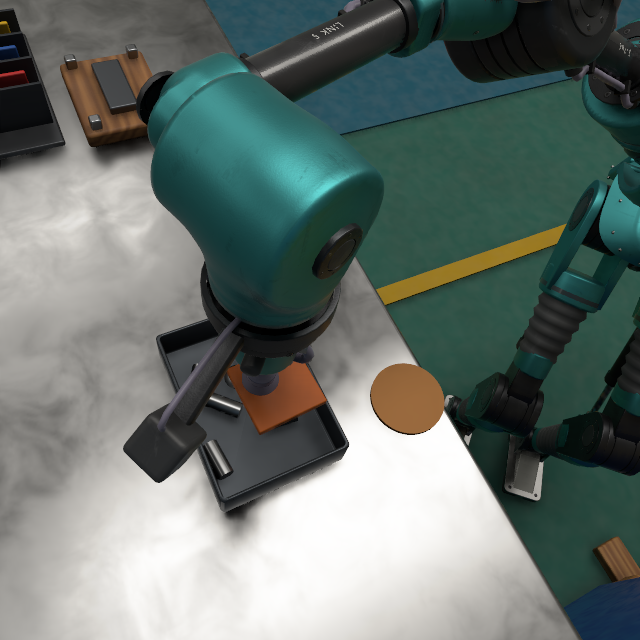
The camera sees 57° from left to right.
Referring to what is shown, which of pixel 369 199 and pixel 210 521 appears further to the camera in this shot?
pixel 210 521

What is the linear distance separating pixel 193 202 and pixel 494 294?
1.662 meters

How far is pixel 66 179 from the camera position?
72.1cm

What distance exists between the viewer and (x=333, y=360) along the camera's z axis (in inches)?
25.50

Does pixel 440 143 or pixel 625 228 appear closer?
pixel 625 228

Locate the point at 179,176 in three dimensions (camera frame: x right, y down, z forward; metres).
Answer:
(-0.054, -0.055, 0.227)

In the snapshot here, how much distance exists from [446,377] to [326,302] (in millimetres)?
1395

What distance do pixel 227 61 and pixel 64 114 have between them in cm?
61.4

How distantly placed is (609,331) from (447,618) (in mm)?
1469

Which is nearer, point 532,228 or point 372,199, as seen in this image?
point 372,199

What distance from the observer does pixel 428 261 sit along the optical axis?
1.815 meters

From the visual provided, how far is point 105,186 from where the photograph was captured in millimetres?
724

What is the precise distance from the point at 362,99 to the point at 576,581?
1.645m

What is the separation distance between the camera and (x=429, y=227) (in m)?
1.883

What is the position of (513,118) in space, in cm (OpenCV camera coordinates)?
(71.7, -74.7, 220.2)

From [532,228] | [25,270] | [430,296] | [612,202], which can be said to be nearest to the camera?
[25,270]

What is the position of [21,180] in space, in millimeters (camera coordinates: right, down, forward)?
(-357, -167, 711)

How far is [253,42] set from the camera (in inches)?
86.65

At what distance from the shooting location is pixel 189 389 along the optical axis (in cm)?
27.2

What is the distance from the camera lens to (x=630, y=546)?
1459 millimetres

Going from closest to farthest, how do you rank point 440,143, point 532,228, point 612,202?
point 612,202 < point 532,228 < point 440,143

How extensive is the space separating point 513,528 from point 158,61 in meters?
0.758

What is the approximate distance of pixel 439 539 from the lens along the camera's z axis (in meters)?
0.568
